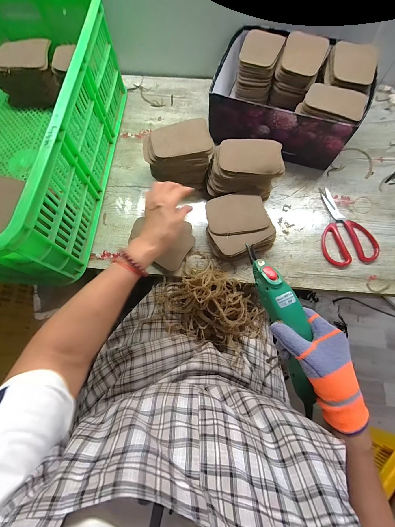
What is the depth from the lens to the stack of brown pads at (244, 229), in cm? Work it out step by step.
Edge pixels: (206, 229), (275, 229)
Actual size across the line of sight ≈ 14.5 cm
Apparent size = 275 − 206 = 69 px
Focal length ≈ 220 px
Depth = focal length × actual size / apparent size = 220 × 14.5 / 69 = 46.2 cm
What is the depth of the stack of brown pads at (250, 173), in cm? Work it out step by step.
Edge pixels: (208, 170), (284, 170)
Actual size across the line of sight ≈ 16.6 cm
Apparent size = 284 − 208 = 76 px
Depth = focal length × actual size / apparent size = 220 × 16.6 / 76 = 48.1 cm
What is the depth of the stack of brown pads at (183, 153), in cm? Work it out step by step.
Edge pixels: (142, 151), (213, 151)
Actual size across the line of sight ≈ 16.0 cm
Apparent size = 213 − 142 = 71 px
Depth = focal length × actual size / apparent size = 220 × 16.0 / 71 = 49.6 cm
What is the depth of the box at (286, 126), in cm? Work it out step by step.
Edge pixels: (214, 75), (366, 115)
Actual size across the line of sight ≈ 37.2 cm
Apparent size = √((366 − 214)² + (115 − 75)²) = 157 px
Depth = focal length × actual size / apparent size = 220 × 37.2 / 157 = 52.1 cm
